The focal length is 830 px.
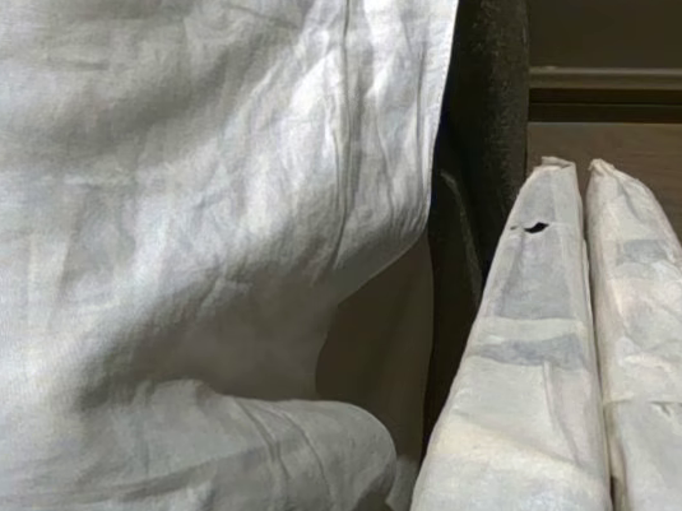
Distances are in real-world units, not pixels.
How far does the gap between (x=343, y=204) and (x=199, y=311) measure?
57mm

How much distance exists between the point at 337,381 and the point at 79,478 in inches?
5.40

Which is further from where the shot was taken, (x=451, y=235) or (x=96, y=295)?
(x=451, y=235)

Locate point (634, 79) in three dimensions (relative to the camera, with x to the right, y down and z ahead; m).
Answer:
(0.322, -0.194, 0.865)

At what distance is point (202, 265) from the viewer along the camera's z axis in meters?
0.200

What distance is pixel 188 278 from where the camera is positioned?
19.7 centimetres

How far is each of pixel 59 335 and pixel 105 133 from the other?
0.151 feet

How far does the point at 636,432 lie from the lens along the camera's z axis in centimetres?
8.0

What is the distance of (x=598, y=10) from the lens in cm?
77.6

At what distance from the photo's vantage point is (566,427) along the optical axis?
0.082 metres

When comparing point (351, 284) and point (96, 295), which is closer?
point (96, 295)

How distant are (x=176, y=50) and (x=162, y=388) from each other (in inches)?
3.18

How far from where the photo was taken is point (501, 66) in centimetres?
51.1

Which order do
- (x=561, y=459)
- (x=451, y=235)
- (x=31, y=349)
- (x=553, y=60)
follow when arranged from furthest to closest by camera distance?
(x=553, y=60)
(x=451, y=235)
(x=31, y=349)
(x=561, y=459)

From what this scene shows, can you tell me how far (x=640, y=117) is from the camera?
0.887m

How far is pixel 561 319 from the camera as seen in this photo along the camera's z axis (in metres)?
0.096

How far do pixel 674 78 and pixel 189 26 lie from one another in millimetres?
766

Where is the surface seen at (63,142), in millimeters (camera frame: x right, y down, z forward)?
(-56, -24, 187)

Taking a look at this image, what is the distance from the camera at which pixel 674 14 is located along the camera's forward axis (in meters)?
0.766

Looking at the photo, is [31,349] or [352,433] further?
[352,433]

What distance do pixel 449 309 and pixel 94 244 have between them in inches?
14.37

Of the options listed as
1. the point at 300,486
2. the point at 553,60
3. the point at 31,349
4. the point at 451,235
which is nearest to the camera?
the point at 31,349

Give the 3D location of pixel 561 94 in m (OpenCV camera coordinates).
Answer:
(0.245, -0.179, 0.888)
